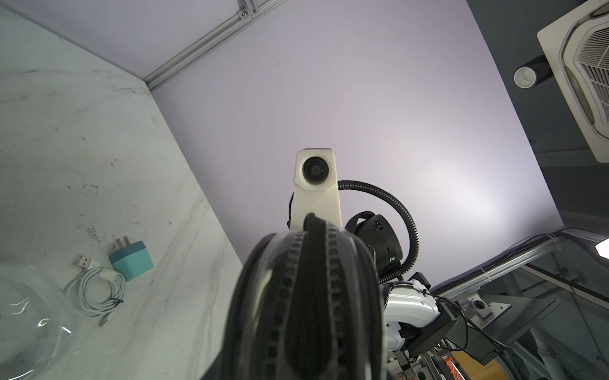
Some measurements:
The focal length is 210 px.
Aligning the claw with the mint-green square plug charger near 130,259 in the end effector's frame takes 25.1 cm to the left and 14.5 cm down.
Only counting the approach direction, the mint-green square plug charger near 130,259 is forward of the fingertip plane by 17.6 cm.
